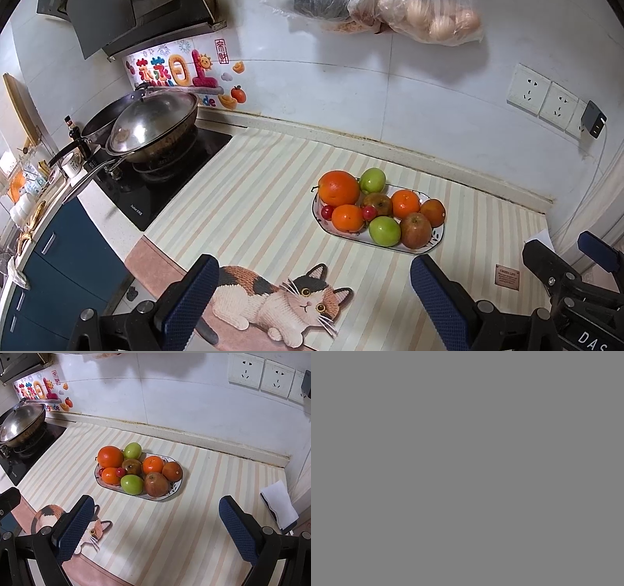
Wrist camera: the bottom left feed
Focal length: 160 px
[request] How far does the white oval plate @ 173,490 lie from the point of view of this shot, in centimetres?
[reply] 42.3 centimetres
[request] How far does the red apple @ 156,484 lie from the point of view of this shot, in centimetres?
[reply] 39.1 centimetres
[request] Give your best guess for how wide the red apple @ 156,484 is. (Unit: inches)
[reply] 2.7 inches
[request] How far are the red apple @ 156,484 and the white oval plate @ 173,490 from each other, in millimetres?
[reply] 61 millimetres
